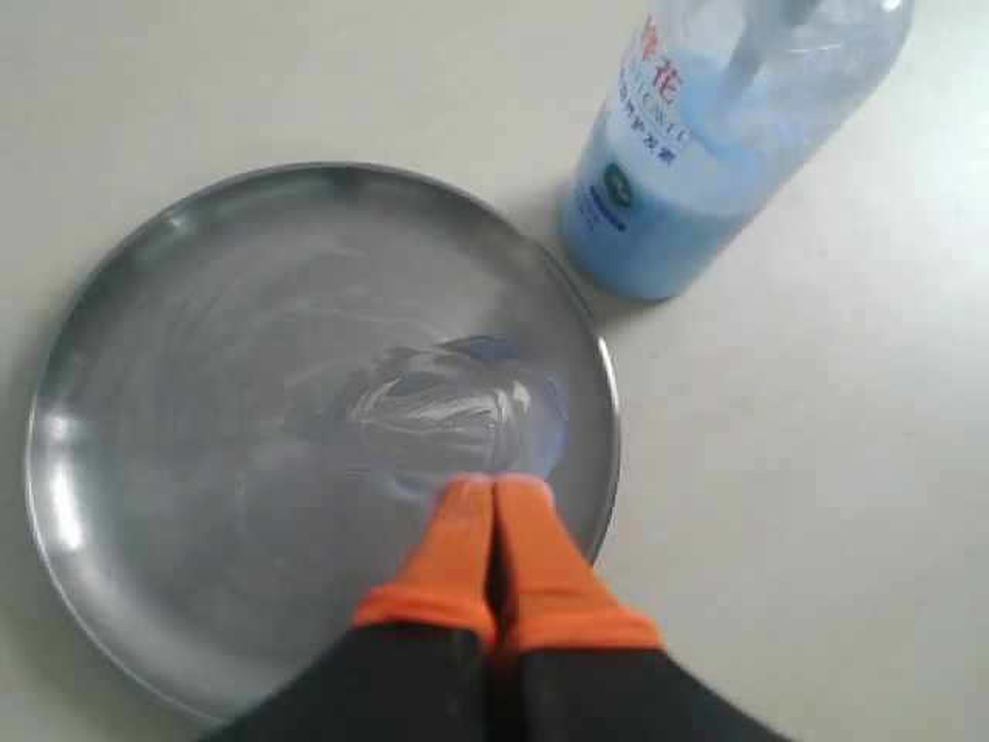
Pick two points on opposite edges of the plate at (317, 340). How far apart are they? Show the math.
Physical size ≈ 25.6 cm
Edges: (35, 535), (575, 292)
Size in the image = √((575 − 35)² + (535 − 292)²) = 592 px
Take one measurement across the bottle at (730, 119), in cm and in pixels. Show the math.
Physical size ≈ 8.0 cm
Edges: (637, 31), (791, 177)
Size in the image = √((791 − 637)² + (177 − 31)²) = 212 px
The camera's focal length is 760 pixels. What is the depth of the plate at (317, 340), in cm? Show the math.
Depth = focal length × physical size ÷ size in the image = 760 × 25.6 ÷ 592 = 32.9 cm
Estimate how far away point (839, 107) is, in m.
0.254
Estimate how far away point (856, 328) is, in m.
0.409
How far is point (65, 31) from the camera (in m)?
0.400
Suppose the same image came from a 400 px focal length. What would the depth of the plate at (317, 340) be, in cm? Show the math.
Depth = focal length × physical size ÷ size in the image = 400 × 25.6 ÷ 592 = 17.3 cm
